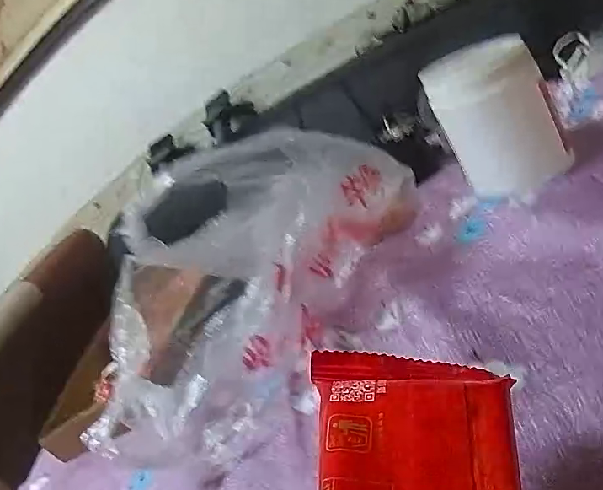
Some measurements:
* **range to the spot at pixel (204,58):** 64.9 inches.
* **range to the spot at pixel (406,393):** 5.2 inches.
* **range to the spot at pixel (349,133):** 55.9 inches.
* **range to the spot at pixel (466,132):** 13.7 inches.
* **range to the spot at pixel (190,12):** 62.5 inches.
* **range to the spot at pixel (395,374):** 5.5 inches.
